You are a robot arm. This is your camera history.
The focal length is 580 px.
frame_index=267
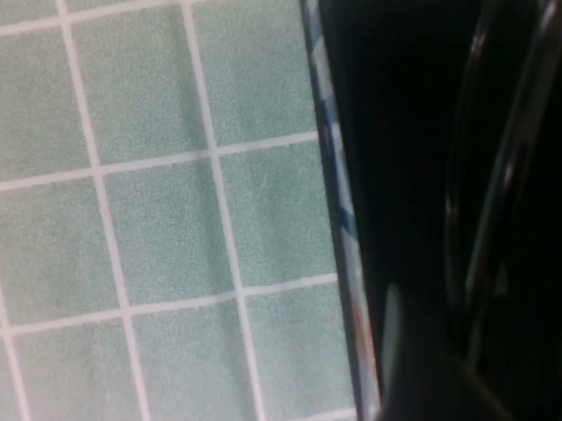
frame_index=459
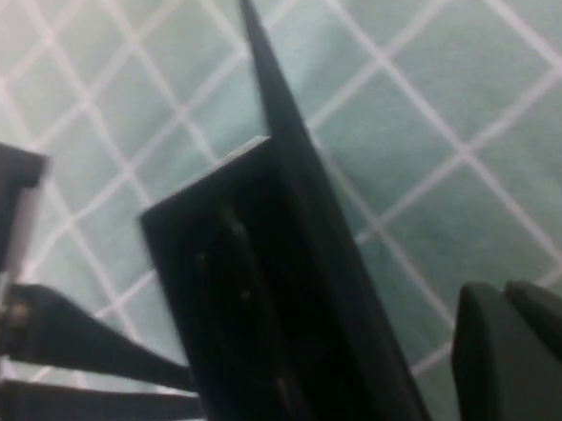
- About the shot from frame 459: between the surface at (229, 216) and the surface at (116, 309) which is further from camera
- The surface at (116, 309)
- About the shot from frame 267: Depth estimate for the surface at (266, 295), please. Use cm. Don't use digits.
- Twenty centimetres
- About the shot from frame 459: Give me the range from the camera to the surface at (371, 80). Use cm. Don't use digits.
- Twenty-four centimetres
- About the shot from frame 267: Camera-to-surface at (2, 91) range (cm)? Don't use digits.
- Nineteen centimetres
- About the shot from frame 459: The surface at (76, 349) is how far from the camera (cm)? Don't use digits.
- Nineteen centimetres
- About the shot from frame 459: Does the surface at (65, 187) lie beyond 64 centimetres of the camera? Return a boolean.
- False
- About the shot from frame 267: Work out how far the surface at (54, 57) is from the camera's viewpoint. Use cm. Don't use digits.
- Nineteen centimetres
